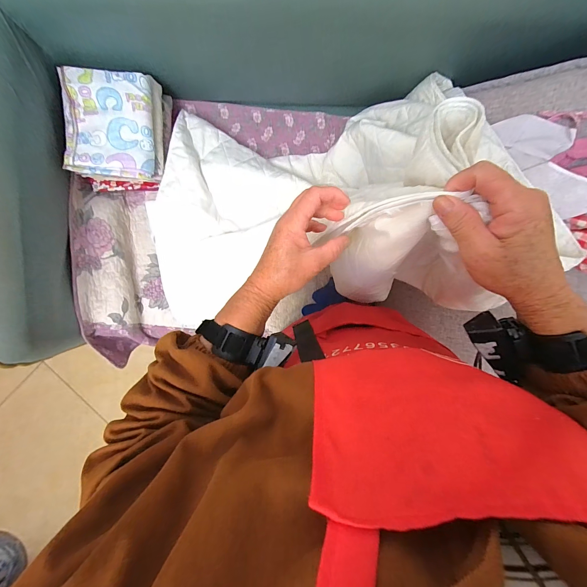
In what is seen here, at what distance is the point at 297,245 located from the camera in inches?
12.28

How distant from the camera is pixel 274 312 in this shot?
2.916ft

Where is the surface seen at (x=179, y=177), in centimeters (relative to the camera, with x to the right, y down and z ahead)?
(-29.7, -30.4, 74.4)

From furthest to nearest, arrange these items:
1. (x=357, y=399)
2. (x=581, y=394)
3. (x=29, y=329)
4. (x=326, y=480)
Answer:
(x=29, y=329), (x=581, y=394), (x=357, y=399), (x=326, y=480)

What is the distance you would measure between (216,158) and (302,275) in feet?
2.051

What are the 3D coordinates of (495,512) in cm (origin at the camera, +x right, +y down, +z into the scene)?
(9.0, 9.8, 12.8)

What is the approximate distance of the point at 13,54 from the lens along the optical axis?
582 mm

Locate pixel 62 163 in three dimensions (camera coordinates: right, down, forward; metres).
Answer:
(-0.565, -0.318, 0.696)

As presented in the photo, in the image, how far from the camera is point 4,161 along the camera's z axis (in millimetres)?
580

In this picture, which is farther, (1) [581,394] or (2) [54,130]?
(2) [54,130]

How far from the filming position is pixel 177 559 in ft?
0.438

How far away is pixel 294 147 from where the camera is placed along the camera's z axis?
34.03 inches

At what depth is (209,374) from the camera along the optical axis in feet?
0.910

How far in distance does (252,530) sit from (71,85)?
0.948 metres

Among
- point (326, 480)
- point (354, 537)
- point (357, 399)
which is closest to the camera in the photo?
point (354, 537)

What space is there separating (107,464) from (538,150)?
0.813 metres

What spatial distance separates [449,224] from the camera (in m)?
0.255

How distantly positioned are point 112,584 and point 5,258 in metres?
0.704

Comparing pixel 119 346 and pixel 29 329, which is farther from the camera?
pixel 119 346

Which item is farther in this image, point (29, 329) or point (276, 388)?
point (29, 329)

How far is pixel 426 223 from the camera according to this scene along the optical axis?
0.284 m

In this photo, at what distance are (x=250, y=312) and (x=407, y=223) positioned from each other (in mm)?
191

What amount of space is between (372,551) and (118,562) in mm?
122
